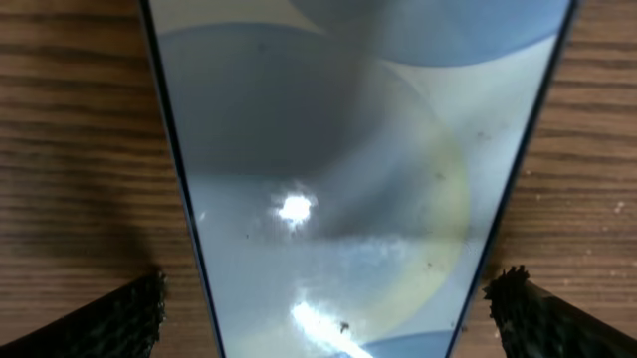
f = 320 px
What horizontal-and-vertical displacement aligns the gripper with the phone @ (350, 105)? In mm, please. 8mm right and 56mm up
